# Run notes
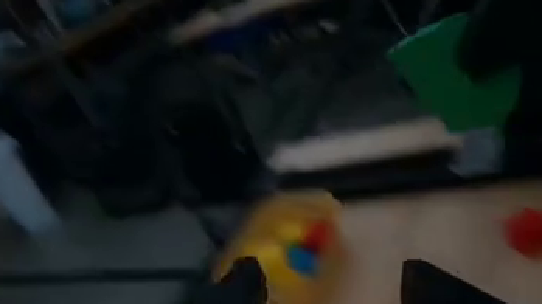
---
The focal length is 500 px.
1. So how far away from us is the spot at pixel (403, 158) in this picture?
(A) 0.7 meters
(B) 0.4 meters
A
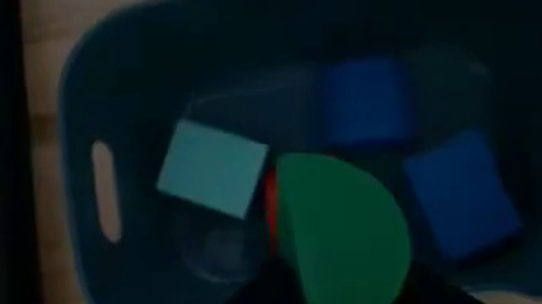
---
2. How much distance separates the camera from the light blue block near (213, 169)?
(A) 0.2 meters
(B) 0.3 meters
A
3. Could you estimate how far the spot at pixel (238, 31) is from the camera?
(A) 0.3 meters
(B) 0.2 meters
B
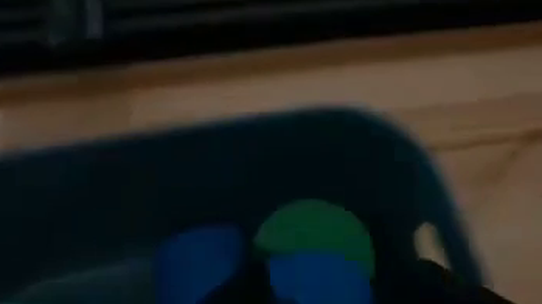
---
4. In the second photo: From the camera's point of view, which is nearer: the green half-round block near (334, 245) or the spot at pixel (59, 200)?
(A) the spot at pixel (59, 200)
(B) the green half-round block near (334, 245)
B
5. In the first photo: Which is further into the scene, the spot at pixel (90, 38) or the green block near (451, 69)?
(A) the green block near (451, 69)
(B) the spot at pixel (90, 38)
B
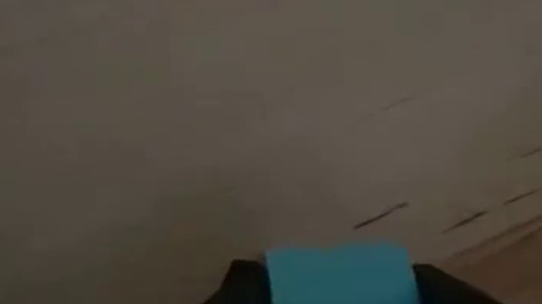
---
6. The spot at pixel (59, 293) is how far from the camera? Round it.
0.1 meters
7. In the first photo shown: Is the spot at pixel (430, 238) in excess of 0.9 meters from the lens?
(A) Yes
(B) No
B
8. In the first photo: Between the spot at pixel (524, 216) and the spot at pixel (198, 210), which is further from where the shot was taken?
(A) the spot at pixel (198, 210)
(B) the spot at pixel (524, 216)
A
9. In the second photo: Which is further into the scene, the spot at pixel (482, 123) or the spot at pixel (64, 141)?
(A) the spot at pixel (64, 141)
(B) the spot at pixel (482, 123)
B
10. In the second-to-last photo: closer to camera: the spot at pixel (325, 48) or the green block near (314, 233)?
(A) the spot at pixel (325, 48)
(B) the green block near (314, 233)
B
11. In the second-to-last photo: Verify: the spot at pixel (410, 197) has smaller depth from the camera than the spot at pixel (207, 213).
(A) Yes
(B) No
A
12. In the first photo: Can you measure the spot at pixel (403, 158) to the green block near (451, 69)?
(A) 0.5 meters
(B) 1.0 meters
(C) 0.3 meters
A
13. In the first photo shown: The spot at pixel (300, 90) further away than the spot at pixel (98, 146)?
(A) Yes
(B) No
A
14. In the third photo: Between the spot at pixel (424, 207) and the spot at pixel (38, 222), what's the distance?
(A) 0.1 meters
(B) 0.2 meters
A
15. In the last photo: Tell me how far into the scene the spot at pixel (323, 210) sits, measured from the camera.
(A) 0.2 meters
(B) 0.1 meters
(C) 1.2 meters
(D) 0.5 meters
B
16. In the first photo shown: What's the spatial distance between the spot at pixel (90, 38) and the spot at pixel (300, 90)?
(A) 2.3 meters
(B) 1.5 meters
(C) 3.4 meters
B
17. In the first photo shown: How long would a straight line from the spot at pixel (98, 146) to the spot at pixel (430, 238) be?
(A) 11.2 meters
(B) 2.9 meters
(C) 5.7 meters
B
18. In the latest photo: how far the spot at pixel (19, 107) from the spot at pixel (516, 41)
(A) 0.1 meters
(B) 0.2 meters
A
